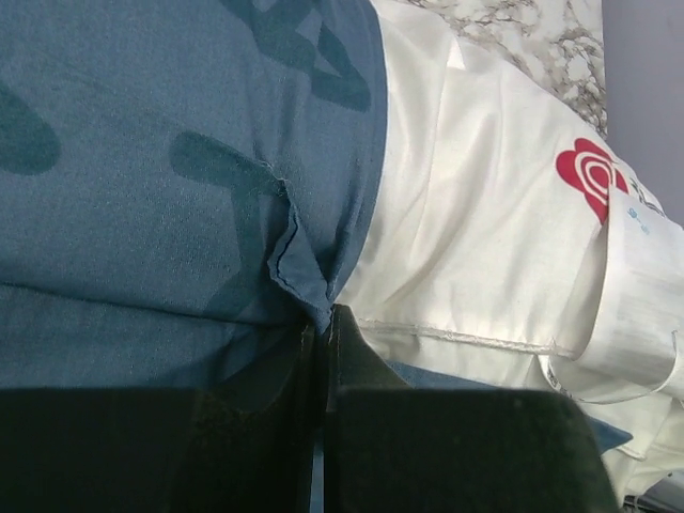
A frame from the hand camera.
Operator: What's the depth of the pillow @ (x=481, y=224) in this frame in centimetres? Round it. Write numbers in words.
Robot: sixteen centimetres
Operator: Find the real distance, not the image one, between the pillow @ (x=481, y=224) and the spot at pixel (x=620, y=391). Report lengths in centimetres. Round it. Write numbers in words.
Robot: ten centimetres
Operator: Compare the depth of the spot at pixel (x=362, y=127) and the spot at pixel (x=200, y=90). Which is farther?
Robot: the spot at pixel (x=362, y=127)
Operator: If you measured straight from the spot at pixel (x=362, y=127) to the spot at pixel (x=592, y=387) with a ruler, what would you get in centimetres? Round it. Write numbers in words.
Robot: fourteen centimetres
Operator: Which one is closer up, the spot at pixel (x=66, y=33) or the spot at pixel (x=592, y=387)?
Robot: the spot at pixel (x=66, y=33)
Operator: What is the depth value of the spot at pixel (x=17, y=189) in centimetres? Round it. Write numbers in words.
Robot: eight centimetres
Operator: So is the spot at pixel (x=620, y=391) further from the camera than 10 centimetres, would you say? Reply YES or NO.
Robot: YES
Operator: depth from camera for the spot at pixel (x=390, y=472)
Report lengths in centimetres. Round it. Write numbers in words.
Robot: three centimetres
